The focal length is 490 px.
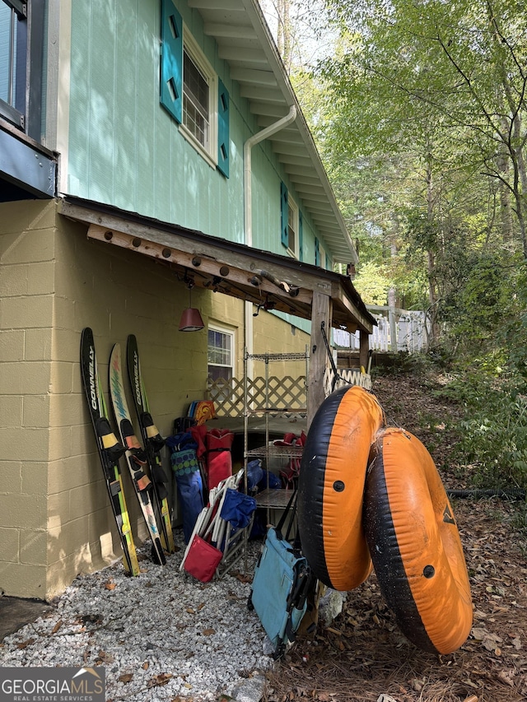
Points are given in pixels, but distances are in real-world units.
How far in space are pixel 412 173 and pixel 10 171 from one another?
64.8 ft

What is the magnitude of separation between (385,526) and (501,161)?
14766mm

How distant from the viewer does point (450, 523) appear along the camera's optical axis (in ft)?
10.8

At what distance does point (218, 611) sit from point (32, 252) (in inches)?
120

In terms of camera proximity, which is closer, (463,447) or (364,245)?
(463,447)

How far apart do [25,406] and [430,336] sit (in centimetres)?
1418

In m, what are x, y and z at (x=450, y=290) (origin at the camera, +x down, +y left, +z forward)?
(-1.69, -5.16, 13.52)

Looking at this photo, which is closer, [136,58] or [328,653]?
[328,653]

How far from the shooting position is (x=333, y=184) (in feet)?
79.8

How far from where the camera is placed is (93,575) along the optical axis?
3.95 metres

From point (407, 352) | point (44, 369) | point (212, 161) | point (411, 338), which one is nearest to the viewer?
point (44, 369)

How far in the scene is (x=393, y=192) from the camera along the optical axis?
22.6 meters

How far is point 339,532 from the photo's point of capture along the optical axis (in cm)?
261

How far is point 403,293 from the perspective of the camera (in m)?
24.5

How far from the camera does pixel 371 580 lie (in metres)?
4.13

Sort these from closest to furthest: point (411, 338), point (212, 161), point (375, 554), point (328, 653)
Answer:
point (375, 554) < point (328, 653) < point (212, 161) < point (411, 338)

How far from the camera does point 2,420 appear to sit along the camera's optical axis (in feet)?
12.4

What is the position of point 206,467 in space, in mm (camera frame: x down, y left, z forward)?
(1283, 628, 5367)

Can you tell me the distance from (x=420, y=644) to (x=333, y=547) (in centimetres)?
67

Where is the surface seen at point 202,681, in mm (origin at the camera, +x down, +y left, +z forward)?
(1847, 342, 2729)

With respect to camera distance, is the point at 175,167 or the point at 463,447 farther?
the point at 463,447

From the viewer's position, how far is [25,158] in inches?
135

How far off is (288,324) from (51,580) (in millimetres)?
8363
